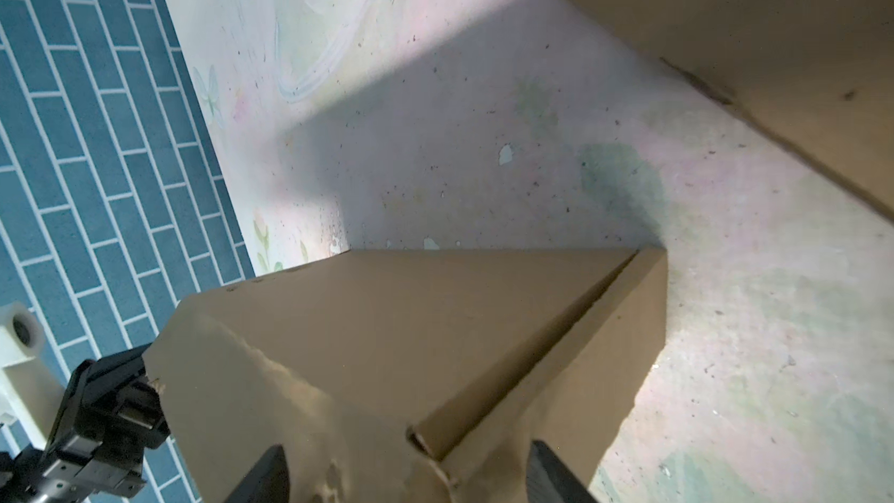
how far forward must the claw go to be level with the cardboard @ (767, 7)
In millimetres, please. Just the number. 87
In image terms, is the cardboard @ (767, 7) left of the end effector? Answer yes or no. No.
